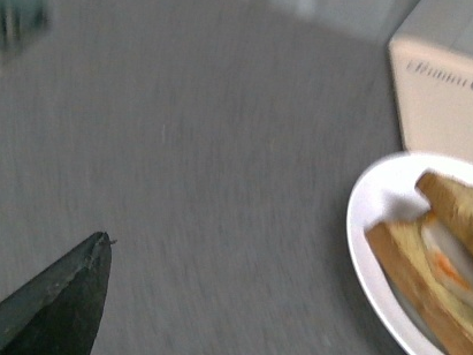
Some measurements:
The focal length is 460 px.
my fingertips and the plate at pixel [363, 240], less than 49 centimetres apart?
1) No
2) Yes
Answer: 2) Yes
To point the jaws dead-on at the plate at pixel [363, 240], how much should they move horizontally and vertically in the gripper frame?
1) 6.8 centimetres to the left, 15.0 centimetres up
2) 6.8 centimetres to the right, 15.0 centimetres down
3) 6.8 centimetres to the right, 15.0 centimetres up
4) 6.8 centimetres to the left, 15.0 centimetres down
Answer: 2) 6.8 centimetres to the right, 15.0 centimetres down
